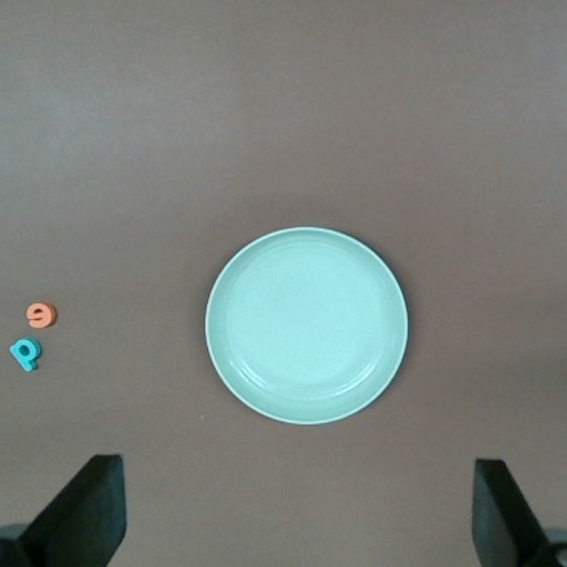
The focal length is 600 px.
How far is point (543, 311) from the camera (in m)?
0.602
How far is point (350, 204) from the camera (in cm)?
59.0
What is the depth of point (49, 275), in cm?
60.3
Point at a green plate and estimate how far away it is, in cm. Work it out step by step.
Location: (307, 325)
Edge pixels: (204, 326), (408, 326)
Size in pixels = 408 - 204 = 204 px
Real size ≈ 20.0 cm
Depth = focal length * real size / size in pixels = 600 * 20.0 / 204 = 58.8 cm
